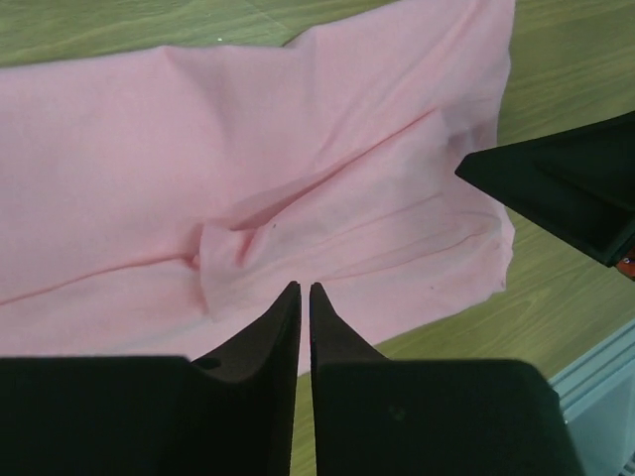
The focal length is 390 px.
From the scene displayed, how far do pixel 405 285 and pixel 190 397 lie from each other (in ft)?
0.876

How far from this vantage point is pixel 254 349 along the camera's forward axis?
0.084 metres

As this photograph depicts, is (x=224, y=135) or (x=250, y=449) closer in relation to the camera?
(x=250, y=449)

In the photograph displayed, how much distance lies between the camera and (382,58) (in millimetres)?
230

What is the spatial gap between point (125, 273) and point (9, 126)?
80mm

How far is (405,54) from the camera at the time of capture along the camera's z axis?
23.7 centimetres

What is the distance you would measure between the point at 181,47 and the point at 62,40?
4.8cm

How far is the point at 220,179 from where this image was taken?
0.674 feet

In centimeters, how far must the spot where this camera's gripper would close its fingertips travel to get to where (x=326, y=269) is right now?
10.4

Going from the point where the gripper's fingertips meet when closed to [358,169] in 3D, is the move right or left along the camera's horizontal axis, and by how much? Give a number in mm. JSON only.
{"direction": "right", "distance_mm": 30}

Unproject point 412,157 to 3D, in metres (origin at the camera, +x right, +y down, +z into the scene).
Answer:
(0.062, -0.058, 0.260)

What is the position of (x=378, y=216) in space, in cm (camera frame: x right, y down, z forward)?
(3.9, -1.8, 26.0)

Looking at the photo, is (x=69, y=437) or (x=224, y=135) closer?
(x=69, y=437)

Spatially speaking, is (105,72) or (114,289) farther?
(114,289)

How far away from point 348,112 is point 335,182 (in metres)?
0.042

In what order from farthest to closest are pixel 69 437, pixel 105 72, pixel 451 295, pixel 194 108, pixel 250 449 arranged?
pixel 451 295, pixel 194 108, pixel 105 72, pixel 250 449, pixel 69 437

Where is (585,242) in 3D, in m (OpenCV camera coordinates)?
(0.124, -0.001, 0.179)

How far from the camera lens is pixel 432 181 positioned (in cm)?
27.3

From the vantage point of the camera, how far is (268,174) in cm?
21.7

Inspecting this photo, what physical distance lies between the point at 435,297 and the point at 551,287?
0.152m

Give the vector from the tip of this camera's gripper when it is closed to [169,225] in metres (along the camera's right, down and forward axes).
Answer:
(-0.072, -0.026, 0.050)

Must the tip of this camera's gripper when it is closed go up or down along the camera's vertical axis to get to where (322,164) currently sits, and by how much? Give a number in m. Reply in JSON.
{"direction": "up", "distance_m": 0.064}

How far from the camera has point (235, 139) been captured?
204 millimetres

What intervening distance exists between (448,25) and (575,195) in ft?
0.454

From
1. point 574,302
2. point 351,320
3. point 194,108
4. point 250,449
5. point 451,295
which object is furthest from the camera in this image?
point 574,302

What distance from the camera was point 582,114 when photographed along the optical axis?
0.330m

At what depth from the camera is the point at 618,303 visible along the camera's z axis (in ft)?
1.481
